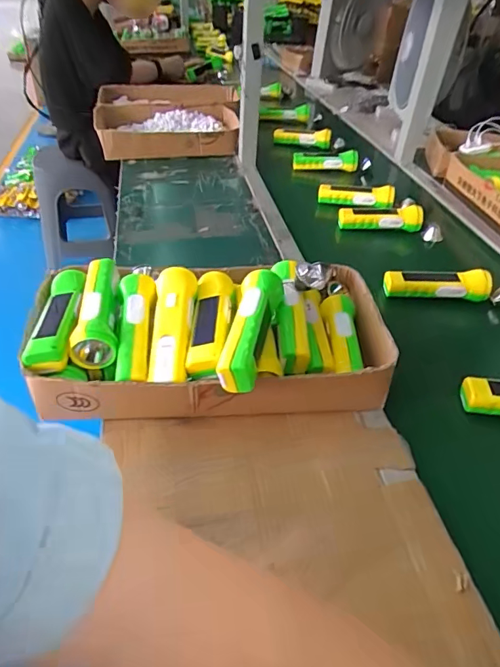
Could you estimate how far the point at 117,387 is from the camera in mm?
481

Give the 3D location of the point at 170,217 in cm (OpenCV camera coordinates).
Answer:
(-16.4, -23.8, 93.1)

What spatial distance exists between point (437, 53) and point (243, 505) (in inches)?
47.37

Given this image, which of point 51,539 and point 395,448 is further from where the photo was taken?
point 395,448

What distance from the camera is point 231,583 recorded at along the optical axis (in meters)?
0.238

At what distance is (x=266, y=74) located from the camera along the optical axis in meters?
2.582

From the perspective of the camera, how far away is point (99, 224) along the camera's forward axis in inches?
77.84

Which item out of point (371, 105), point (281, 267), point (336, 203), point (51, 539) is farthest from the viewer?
point (371, 105)

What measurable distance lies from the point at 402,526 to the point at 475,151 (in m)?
1.062

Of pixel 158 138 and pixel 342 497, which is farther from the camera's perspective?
pixel 158 138

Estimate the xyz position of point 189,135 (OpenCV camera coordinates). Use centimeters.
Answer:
(-15.4, -50.3, 115.4)

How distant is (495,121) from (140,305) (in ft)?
3.551

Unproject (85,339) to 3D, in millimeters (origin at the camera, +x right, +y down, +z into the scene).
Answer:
(-179, 7, 493)

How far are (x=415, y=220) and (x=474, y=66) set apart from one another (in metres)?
1.173

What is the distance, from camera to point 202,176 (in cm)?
104.5

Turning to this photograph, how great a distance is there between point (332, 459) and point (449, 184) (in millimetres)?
846

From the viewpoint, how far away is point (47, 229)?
1.939 metres

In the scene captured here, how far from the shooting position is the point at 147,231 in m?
0.867

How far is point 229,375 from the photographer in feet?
1.506

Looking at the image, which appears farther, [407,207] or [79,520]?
[407,207]

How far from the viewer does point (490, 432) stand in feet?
1.911

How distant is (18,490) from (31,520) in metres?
0.013

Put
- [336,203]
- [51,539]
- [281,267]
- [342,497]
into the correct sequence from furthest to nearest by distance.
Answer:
[336,203] > [281,267] > [342,497] > [51,539]
